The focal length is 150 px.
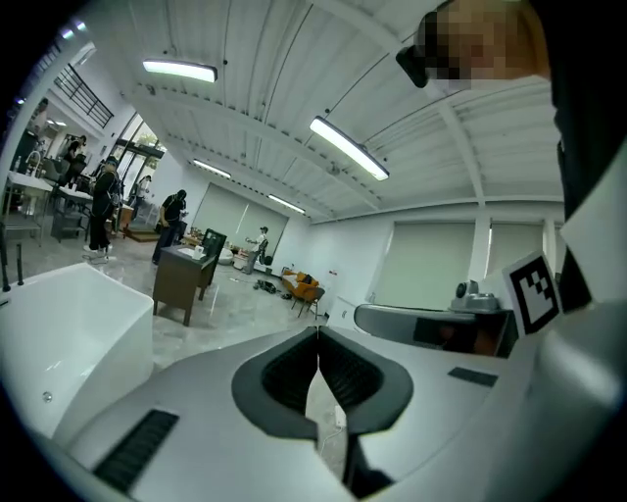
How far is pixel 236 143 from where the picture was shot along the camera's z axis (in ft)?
8.293

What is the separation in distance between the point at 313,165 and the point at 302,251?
12.191 feet

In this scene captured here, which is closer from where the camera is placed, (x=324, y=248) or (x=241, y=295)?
(x=241, y=295)

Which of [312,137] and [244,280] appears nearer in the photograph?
[312,137]

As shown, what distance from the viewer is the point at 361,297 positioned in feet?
9.881

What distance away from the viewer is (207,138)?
2.463 m

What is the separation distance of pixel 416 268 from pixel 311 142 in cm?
276.9

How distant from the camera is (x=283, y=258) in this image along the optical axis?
5540mm

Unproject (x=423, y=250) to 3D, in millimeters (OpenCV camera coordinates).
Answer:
(1890, -47, 2311)

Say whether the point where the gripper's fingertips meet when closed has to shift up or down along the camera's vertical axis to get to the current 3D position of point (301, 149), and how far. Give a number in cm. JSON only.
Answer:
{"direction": "up", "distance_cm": 175.0}

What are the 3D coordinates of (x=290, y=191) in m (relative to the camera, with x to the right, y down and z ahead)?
(-0.760, -1.759, 4.029)

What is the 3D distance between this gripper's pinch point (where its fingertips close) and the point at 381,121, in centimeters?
209.7

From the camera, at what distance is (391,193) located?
2.600 metres

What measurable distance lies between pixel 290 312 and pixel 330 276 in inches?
50.76

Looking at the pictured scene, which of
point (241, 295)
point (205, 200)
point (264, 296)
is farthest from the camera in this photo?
point (205, 200)

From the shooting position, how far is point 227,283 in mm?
3098

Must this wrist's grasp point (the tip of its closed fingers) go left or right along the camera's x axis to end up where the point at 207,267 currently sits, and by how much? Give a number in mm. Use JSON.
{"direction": "left", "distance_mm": 1656}

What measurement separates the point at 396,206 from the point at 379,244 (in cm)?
86.5

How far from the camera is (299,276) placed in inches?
193.70

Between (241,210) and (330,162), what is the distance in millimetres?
3684

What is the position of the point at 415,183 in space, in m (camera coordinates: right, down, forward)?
(1.616, -1.137, 2.044)

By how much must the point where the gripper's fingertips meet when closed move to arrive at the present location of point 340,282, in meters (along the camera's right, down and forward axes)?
(0.583, 0.701, 3.583)

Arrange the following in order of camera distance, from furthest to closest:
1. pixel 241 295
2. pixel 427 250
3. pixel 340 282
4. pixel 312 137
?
pixel 340 282
pixel 241 295
pixel 427 250
pixel 312 137

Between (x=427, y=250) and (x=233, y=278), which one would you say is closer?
(x=427, y=250)

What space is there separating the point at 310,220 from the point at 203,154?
4.089 metres

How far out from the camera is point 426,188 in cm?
201.3

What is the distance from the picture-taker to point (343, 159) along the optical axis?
221.7 centimetres
